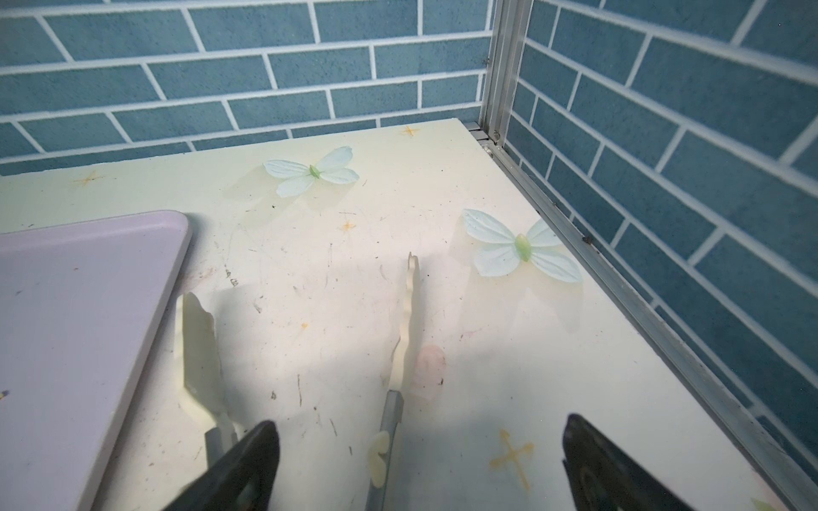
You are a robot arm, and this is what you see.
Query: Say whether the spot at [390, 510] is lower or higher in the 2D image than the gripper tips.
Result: Lower
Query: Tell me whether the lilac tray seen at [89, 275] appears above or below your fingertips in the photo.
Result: Above
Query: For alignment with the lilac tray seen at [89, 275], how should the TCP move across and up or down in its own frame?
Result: Left 260 mm; down 21 mm
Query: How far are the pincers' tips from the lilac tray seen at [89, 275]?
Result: Approx. 298 mm
